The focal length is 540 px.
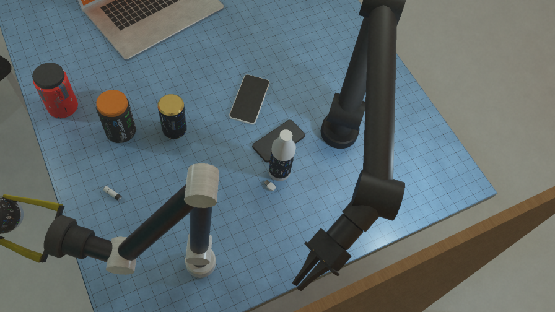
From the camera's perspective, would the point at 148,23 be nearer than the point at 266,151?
No

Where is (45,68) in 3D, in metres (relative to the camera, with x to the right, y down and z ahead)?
(-0.579, -0.219, 1.360)

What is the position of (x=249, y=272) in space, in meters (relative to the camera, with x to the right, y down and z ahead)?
(-0.066, 0.278, 1.302)

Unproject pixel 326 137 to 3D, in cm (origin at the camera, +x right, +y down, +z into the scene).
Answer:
(13.3, -5.1, 146.8)

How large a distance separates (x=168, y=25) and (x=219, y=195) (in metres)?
0.58

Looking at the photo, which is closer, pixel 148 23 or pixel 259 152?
pixel 259 152

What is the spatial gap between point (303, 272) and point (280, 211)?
13.05 inches

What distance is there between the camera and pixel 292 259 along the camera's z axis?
1.33 m

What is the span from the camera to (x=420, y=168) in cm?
148.1

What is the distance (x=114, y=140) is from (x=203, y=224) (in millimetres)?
520

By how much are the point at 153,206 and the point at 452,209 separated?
77.2cm

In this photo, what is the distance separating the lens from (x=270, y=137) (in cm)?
147.9

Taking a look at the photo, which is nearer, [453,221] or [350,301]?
[350,301]

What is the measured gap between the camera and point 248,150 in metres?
1.46

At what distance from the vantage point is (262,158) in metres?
1.45

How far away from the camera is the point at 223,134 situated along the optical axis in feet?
4.86

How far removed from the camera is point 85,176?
1.39m

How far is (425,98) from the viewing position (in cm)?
159.6

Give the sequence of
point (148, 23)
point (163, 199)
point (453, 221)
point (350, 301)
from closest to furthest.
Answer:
point (350, 301) → point (163, 199) → point (148, 23) → point (453, 221)

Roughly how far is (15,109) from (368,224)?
205.3cm

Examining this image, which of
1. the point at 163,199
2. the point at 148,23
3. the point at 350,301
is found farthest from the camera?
the point at 148,23

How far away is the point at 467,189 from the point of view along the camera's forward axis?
57.54 inches

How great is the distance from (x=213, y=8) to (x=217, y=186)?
91.9 cm
